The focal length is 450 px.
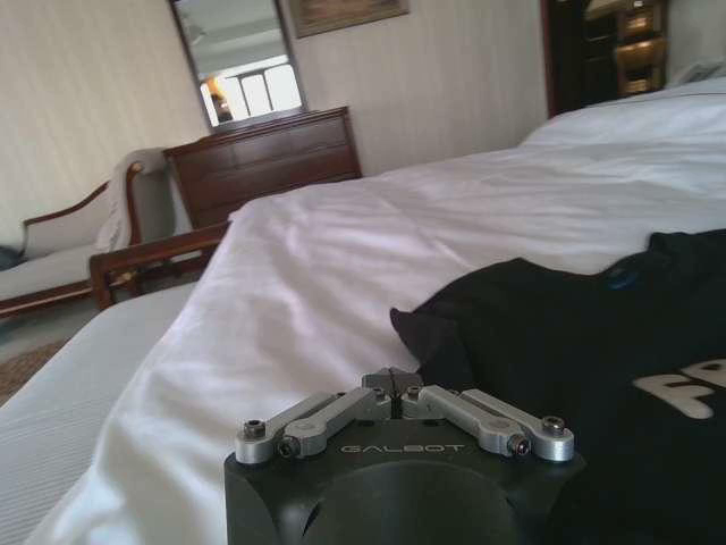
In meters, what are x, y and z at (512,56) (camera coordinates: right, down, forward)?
(1.084, -1.643, 3.279)

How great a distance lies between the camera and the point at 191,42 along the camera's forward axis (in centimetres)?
291.1

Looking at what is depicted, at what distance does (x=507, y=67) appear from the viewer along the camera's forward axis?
10.829 ft

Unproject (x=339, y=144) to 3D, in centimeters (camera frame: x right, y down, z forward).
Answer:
(-16.1, -84.8, 282.9)

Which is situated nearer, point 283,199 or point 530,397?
point 530,397

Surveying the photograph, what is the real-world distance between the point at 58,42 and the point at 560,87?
3442 millimetres

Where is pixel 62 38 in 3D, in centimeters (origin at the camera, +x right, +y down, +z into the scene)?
(-192.6, -153.5, 282.6)

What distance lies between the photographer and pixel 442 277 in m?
0.500

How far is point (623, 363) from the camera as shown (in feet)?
0.993

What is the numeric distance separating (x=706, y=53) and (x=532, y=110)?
56.63 inches

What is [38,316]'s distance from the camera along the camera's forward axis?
304.0cm

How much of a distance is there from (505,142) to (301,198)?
2.682m

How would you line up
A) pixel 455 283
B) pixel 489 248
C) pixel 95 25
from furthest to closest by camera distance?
1. pixel 95 25
2. pixel 489 248
3. pixel 455 283

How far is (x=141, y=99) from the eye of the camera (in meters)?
3.000

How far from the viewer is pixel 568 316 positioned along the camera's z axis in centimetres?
37.2

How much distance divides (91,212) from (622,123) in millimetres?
3134

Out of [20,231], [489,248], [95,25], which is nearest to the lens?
[489,248]

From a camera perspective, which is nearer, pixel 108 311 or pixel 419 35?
pixel 108 311

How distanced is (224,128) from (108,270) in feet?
6.563

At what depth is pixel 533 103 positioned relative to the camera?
3410 millimetres

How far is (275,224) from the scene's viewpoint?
1033 mm

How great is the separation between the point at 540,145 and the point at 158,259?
4.070 ft

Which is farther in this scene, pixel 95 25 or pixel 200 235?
pixel 95 25
